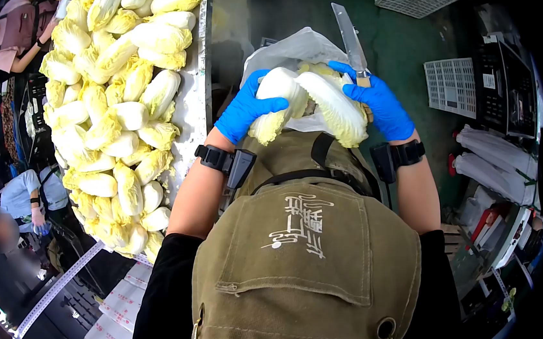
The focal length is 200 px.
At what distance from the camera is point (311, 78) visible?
0.274 metres

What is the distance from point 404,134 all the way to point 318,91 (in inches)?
6.25

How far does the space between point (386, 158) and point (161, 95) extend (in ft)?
1.685

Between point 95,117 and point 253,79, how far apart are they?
45.1 cm

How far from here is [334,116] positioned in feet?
0.914

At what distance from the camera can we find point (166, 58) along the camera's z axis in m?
0.382

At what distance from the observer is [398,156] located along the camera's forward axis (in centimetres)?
28.5

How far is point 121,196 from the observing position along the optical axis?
0.458 meters

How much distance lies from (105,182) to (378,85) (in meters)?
0.722

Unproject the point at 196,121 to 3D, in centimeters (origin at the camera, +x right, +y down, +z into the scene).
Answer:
(-19.6, -12.9, 48.3)

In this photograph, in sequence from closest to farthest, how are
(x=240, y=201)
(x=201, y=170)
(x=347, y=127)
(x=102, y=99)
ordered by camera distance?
(x=240, y=201), (x=347, y=127), (x=201, y=170), (x=102, y=99)

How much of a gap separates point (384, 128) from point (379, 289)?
254 mm

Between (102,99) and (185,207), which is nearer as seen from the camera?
(185,207)

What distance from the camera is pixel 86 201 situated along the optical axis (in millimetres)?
434

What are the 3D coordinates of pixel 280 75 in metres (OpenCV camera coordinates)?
(0.017, -0.148, 0.289)

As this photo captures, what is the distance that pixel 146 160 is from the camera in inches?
18.78

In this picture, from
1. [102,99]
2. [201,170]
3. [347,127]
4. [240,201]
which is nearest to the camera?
[240,201]

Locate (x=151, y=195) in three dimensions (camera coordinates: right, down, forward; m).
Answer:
(-0.374, 0.082, 0.535)

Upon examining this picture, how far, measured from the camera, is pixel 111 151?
428mm

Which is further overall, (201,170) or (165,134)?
(165,134)

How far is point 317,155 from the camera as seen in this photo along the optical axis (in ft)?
1.128

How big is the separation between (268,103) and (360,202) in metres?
0.191

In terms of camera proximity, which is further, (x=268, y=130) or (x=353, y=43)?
(x=268, y=130)
